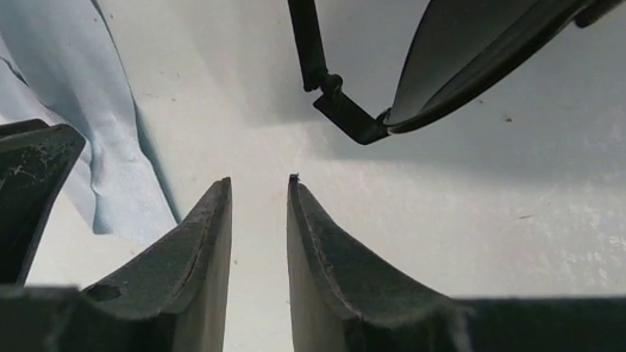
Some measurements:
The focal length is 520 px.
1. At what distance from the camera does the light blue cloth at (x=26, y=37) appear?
0.209 m
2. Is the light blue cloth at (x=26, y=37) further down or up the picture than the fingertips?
up
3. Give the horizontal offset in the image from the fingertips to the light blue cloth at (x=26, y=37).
left: 0.095 m
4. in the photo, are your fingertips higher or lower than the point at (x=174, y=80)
lower
